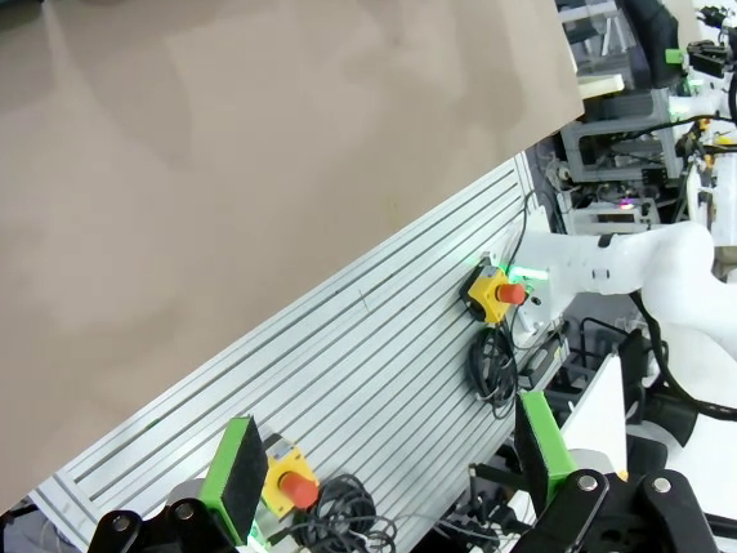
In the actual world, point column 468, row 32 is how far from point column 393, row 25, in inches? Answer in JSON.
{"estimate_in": 6.1}
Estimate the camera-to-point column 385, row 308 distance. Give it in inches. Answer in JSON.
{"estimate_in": 28.7}
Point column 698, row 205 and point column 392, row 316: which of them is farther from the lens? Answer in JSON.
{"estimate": "point column 698, row 205"}
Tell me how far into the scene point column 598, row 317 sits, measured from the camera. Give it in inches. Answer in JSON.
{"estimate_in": 111.4}
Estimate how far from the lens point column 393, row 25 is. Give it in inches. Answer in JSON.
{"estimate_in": 20.5}
